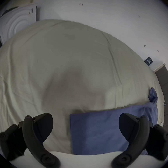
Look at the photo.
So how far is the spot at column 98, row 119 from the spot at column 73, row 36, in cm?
Looks like 37.1 cm.
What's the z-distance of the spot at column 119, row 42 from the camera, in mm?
The depth is 455 mm.
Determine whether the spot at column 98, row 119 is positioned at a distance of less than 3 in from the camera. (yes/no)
no
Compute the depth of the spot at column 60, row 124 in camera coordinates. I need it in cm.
About 10.8 cm from the camera.
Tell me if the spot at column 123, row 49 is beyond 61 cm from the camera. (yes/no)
no
